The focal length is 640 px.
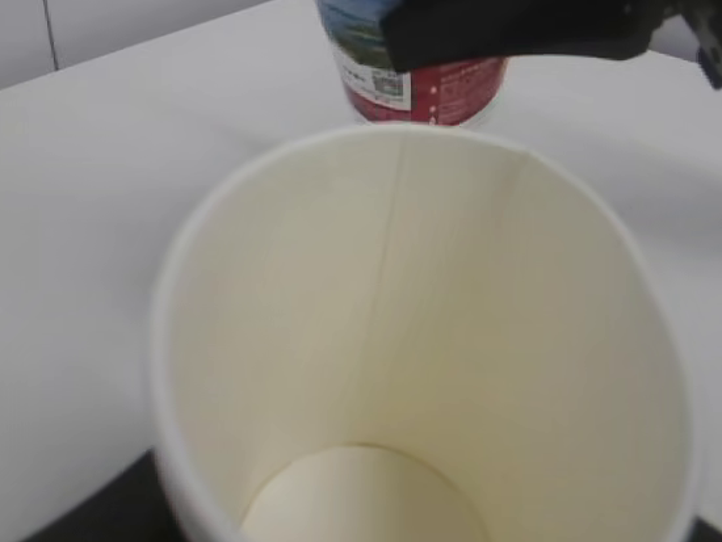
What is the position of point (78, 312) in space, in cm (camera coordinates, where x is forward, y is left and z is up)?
(25.2, 10.8, -1.6)

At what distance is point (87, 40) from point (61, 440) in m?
0.328

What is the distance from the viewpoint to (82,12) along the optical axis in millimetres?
431

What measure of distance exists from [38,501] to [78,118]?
24.5 centimetres

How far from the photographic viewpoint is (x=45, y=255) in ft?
0.905

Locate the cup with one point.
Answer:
(414, 352)

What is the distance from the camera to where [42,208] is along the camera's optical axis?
30.2 centimetres

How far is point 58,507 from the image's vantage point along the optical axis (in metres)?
0.191

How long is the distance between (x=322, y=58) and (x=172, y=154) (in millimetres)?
186

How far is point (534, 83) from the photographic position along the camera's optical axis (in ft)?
1.653

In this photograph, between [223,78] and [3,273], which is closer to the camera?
[3,273]

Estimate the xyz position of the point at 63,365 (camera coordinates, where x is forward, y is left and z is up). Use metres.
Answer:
(0.231, 0.104, -0.033)

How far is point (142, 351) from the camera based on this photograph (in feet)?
0.790

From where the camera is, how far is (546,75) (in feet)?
1.715

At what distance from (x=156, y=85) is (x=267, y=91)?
0.229 feet

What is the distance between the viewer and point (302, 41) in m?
0.517

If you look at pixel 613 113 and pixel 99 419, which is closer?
pixel 99 419
